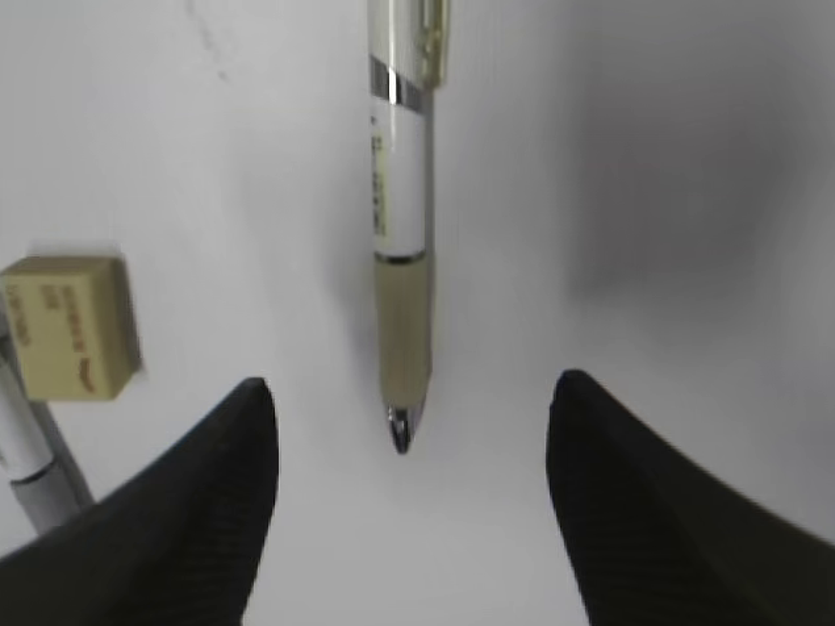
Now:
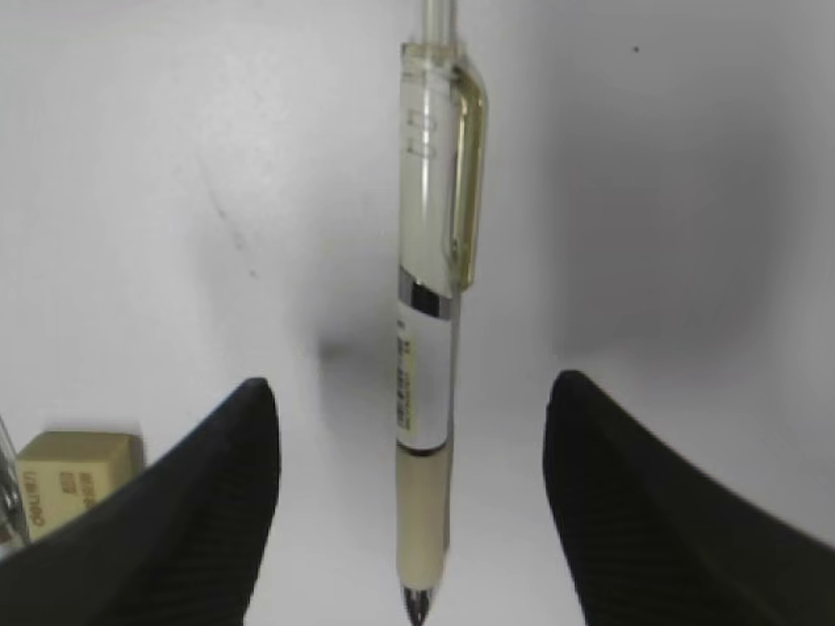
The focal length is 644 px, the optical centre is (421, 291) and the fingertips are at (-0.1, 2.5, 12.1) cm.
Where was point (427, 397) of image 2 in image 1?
[402, 198]
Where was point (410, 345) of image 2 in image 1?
[383, 141]
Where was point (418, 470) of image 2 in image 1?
[397, 277]
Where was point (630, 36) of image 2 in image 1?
out of view
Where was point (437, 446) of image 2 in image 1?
[414, 254]
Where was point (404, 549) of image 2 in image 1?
[386, 362]
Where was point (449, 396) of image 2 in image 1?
[426, 200]
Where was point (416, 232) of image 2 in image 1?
[385, 16]
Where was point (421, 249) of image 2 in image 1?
[391, 34]
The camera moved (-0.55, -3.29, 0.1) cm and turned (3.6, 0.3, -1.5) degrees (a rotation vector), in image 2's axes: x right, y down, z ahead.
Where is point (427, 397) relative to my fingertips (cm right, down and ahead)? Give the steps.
Match in image 1: (402, 198)
Lens distortion: small
Corrected for the turn = (402, 198) rotated by (-3.6, -0.3, 1.5) degrees = (401, 238)
Shift in y = 238 - 397 = -159 px
Pixels from centre = 238 - 291 = -53 px
Depth = (focal length * move down - pixels from centre * move ahead) / shift = (644 * (-3.29) - (-53) * 0.1) / (-159) = (-2118.76 - (-5.3)) / (-159) = -2113.46 / (-159) = 13.3 cm
Right of the camera = (x - centre x) * depth / focal length = (427 - 421) * 13.3 / 644 = 0.1 cm
Down from the camera = (y - centre y) * depth / focal length = (397 - 291) * 13.3 / 644 = 2.2 cm
From the fingertips = (right, down, depth) - fingertips = (0.1, 2.2, 13.3) - (-0.1, 2.5, 12.1) = (0.2, -0.3, 1.2) cm
Between the fingers? maybe
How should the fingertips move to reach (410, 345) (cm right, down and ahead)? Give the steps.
Match in image 1: (383, 141)
Lens distortion: small
Corrected for the turn = (383, 141) rotated by (-3.6, -0.3, 1.5) degrees = (383, 182)
Shift in y = 182 - 345 = -163 px
Pixels from centre = 182 - 291 = -109 px
Depth = (focal length * move down - pixels from centre * move ahead) / shift = (644 * (-3.29) - (-109) * 0.1) / (-163) = (-2118.76 - (-10.9)) / (-163) = -2107.86 / (-163) = 12.9 cm
Right of the camera = (x - centre x) * depth / focal length = (410 - 421) * 12.9 / 644 = -0.2 cm
Down from the camera = (y - centre y) * depth / focal length = (345 - 291) * 12.9 / 644 = 1.1 cm
From the fingertips = (right, down, depth) - fingertips = (-0.2, 1.1, 12.9) - (-0.1, 2.5, 12.1) = (-0.1, -1.4, 0.8) cm
Between the fingers? maybe
